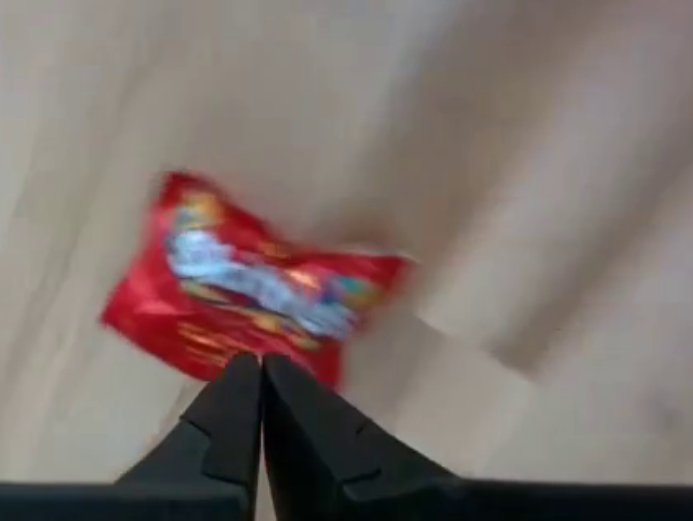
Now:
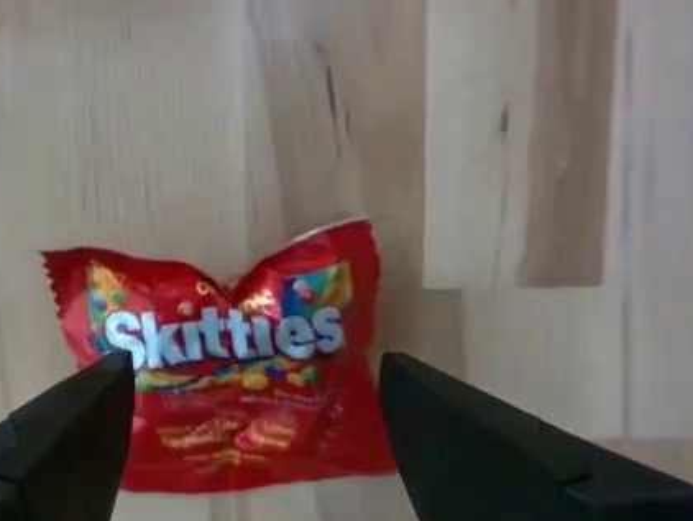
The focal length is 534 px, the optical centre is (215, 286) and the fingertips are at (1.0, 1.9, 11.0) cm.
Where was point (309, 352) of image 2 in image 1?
[315, 326]
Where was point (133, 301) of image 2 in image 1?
[213, 230]
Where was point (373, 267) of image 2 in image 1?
[393, 291]
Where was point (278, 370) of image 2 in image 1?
[286, 327]
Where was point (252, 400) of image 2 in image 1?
[257, 335]
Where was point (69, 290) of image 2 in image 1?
[170, 199]
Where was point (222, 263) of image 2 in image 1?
[289, 227]
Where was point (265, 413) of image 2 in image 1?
[263, 348]
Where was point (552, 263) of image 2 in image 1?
[511, 349]
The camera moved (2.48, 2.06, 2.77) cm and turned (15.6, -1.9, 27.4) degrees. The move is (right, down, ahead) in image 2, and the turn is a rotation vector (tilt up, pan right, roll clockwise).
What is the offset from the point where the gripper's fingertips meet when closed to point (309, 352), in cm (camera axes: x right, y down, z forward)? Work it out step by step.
Match in image 1: (315, 326)
Lens distortion: small
Without the rotation = (315, 326) rotated by (-15.6, 1.9, -27.4) degrees = (381, 415)
Shift in x = 381 − 309 = 72 px
Pixels from centre = 381 − 215 = 166 px
Depth = (focal length × move right − pixels from centre × move ahead) ÷ shift = (534 × 2.48 − 166 × 2.77) ÷ 72 = (1324.32 − 459.82) ÷ 72 = 864.5 ÷ 72 = 12.0 cm
Right of the camera = (x − centre x) × depth ÷ focal length = (309 − 215) × 12.0 ÷ 534 = 2.1 cm
Down from the camera = (y − centre y) × depth ÷ focal length = (352 − 286) × 12.0 ÷ 534 = 1.5 cm
From the fingertips = (right, down, depth) − fingertips = (2.1, 1.5, 12.0) − (1.0, 1.9, 11.0) = (1.1, -0.4, 1.0) cm
Between the fingers? maybe
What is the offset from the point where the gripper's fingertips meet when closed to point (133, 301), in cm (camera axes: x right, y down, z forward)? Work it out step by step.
Match in image 1: (213, 230)
Lens distortion: small
Without the rotation = (213, 230) rotated by (-15.6, 1.9, -27.4) degrees = (239, 374)
Shift in x = 239 − 133 = 106 px
Pixels from centre = 239 − 215 = 24 px
Depth = (focal length × move right − pixels from centre × move ahead) ÷ shift = (534 × 2.48 − 24 × 2.77) ÷ 106 = (1324.32 − 66.48) ÷ 106 = 1257.84 ÷ 106 = 11.9 cm
Right of the camera = (x − centre x) × depth ÷ focal length = (133 − 215) × 11.9 ÷ 534 = -1.8 cm
Down from the camera = (y − centre y) × depth ÷ focal length = (301 − 286) × 11.9 ÷ 534 = 0.3 cm
From the fingertips = (right, down, depth) − fingertips = (-1.8, 0.3, 11.9) − (1.0, 1.9, 11.0) = (-2.8, -1.6, 0.9) cm
Between the fingers? maybe
